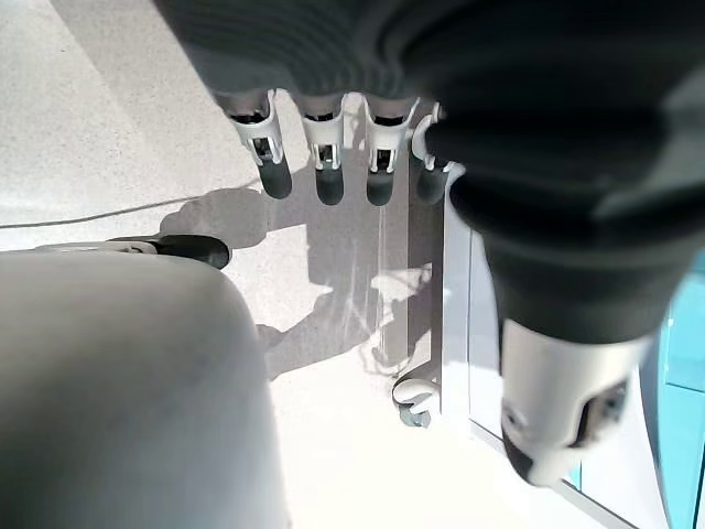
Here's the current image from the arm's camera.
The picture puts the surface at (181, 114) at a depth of 60 cm.
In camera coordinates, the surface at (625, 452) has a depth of 38 cm.
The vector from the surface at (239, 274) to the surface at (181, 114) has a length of 30 cm.
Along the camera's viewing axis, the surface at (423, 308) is 81 cm out.
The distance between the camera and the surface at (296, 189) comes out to 68 cm.
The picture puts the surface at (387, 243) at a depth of 76 cm.
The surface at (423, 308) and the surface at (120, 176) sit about 66 cm from each other.
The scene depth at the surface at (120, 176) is 58 cm.
